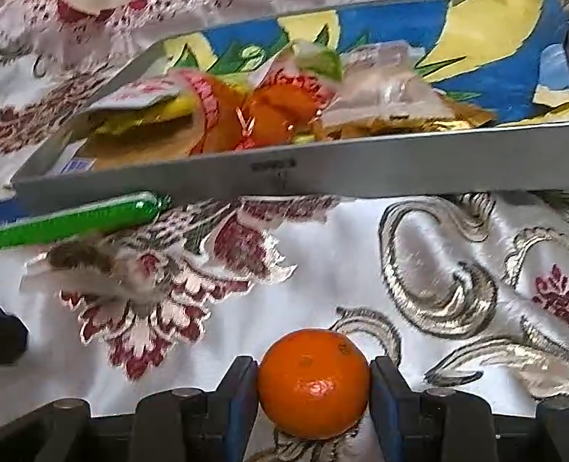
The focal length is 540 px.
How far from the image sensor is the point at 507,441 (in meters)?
0.08

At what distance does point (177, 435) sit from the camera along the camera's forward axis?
81mm

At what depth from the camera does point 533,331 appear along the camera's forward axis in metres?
0.17

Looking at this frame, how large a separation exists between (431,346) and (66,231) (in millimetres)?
200

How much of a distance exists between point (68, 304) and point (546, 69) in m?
0.30

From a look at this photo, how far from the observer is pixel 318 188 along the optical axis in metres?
0.26

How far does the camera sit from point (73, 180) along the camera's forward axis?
11.49 inches

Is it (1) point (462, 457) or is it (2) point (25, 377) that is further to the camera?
(2) point (25, 377)

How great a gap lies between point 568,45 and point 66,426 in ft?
1.12

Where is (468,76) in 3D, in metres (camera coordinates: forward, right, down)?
(0.343, 0.124, -0.106)

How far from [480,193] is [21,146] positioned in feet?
1.18

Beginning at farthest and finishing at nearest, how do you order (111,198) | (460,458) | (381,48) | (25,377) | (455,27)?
1. (455,27)
2. (381,48)
3. (111,198)
4. (25,377)
5. (460,458)

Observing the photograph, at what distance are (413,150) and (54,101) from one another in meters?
0.41

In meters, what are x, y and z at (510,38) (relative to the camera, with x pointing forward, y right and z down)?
(0.365, 0.169, -0.147)

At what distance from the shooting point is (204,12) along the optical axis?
0.54 metres

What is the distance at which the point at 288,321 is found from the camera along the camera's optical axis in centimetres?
20.2

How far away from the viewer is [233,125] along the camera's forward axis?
0.29 meters

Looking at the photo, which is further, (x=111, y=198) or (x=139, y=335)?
(x=111, y=198)

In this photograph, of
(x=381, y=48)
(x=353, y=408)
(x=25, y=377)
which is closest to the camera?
(x=353, y=408)

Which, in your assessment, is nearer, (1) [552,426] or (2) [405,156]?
(1) [552,426]

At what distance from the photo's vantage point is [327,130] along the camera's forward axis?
9.77 inches

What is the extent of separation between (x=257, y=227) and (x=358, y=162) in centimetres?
5.5

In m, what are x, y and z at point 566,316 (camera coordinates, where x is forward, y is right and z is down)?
(0.197, 0.114, 0.035)
